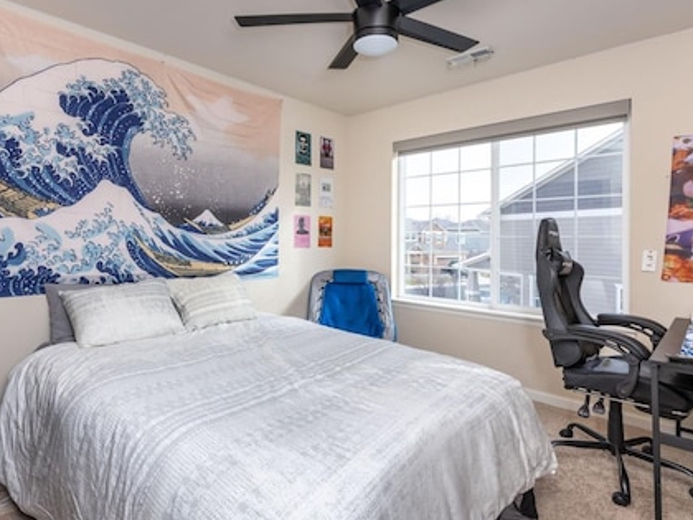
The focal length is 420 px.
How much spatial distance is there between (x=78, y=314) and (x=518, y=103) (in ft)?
11.1

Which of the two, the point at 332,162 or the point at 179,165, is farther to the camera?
the point at 332,162

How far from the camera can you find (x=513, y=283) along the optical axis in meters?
3.57

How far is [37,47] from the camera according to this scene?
2231 mm

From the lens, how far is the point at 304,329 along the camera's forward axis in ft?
8.83

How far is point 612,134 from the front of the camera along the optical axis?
3.13 metres

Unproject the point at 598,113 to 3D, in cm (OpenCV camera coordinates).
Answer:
(174, -104, 307)

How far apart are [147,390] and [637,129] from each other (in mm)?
3287

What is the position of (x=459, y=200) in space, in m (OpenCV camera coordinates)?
(0.99, -0.54, 3.84)

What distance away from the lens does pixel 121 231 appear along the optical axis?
266 cm

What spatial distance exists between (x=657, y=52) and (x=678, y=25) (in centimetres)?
18

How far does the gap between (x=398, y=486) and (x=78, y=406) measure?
1203 millimetres

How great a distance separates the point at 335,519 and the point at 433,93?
352 cm

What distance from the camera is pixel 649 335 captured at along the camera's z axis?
278 centimetres

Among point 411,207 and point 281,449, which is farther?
point 411,207

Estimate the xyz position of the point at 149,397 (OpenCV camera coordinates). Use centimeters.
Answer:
(-74, 50, 153)

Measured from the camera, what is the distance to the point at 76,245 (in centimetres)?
245

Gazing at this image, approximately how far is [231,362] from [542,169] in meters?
2.78

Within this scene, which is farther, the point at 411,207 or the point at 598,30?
the point at 411,207

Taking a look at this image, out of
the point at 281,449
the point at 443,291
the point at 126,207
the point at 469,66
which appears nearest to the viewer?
the point at 281,449

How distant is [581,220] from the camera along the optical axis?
3.28 meters

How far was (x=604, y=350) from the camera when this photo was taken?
10.2 feet

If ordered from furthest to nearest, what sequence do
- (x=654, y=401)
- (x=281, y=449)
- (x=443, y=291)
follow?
(x=443, y=291) → (x=654, y=401) → (x=281, y=449)
